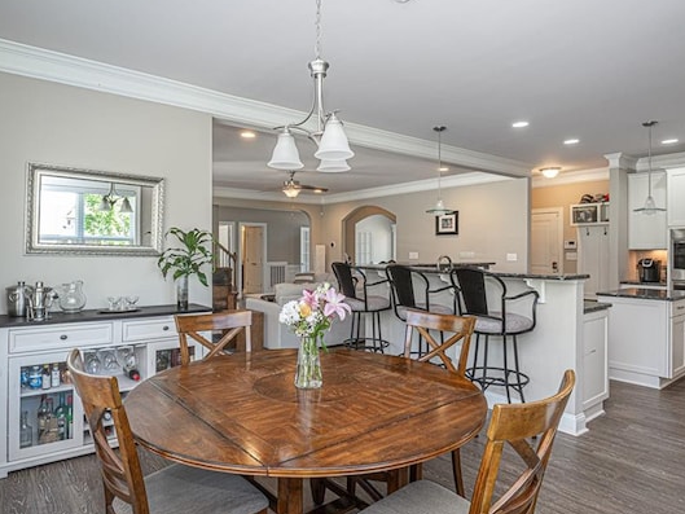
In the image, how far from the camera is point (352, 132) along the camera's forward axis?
4.72 m

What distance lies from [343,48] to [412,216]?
6303 millimetres

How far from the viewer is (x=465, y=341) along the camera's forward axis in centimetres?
240

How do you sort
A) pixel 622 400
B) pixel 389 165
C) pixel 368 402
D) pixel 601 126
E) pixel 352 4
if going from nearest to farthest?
pixel 368 402 < pixel 352 4 < pixel 622 400 < pixel 601 126 < pixel 389 165

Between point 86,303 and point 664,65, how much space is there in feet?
14.3

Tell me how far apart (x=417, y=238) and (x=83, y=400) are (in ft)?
26.0

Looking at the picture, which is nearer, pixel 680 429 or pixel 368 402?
pixel 368 402

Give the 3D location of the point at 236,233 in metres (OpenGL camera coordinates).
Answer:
(-2.52, 0.55, -10.75)

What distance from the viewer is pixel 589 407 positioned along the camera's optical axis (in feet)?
11.7

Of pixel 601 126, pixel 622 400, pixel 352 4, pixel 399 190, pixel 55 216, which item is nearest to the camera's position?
pixel 352 4

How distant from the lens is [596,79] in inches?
138

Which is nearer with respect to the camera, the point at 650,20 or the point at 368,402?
the point at 368,402

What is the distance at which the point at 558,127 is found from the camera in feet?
16.0

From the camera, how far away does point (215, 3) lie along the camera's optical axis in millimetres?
2376

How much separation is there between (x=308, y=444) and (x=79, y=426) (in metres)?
2.19

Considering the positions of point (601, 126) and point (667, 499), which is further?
point (601, 126)

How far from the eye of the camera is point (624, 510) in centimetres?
233

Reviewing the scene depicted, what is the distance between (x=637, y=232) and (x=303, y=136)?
4.93 meters

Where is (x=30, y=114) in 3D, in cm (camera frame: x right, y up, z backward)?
(-205, 94, -294)

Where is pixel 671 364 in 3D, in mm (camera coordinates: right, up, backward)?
(3042, -997, -4355)

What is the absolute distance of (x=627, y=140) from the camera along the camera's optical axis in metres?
5.47

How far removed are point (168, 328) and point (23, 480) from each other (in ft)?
3.78

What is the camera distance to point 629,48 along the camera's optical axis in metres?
2.98
